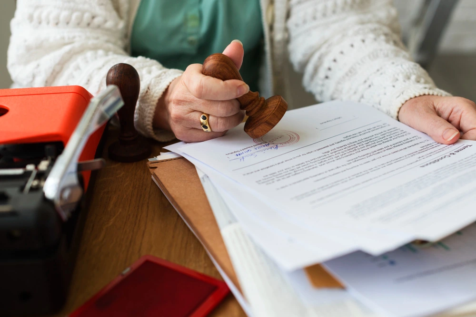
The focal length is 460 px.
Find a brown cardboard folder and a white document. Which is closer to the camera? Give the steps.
Brown cardboard folder: at (203, 215), depth: about 43.2 cm
White document: at (272, 225), depth: about 38.5 cm
Comparison: 38.5 < 43.2
Closer: white document
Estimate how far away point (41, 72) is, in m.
0.645
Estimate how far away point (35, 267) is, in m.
0.344
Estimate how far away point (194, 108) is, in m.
0.525
